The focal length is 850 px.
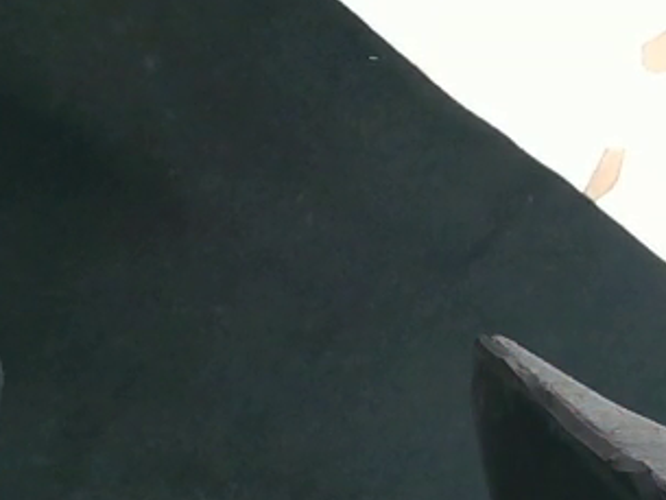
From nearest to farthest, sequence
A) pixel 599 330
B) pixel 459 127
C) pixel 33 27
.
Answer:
pixel 33 27 → pixel 459 127 → pixel 599 330

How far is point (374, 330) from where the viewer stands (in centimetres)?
25.8

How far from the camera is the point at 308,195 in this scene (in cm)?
23.8

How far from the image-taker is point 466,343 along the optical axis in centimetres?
27.2

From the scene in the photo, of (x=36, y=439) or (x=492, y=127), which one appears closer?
(x=36, y=439)

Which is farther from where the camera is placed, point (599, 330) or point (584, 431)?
point (599, 330)

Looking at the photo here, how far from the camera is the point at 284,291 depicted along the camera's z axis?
24.2 cm

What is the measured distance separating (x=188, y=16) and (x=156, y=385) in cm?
10.0

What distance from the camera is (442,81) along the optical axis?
0.247 m

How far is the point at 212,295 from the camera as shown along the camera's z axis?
23.4 cm

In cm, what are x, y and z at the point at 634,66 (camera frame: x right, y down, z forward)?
(9.5, -5.8, 27.3)

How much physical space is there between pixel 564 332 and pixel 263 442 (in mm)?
107

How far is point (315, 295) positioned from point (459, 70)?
7.8 centimetres

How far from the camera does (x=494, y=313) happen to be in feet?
0.898

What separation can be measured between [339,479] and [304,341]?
48 millimetres

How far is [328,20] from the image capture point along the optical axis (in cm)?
22.8

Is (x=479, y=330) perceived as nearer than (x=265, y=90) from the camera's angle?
No

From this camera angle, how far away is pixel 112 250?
0.720 feet

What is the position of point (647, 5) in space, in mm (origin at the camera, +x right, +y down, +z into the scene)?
(98, -77, 270)

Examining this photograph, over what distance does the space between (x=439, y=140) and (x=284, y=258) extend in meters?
0.058

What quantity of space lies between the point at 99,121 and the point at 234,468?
0.108 metres

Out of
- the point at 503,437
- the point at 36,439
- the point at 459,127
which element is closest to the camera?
the point at 503,437

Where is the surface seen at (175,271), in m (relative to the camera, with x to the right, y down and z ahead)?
(-0.042, 0.006, 0.228)
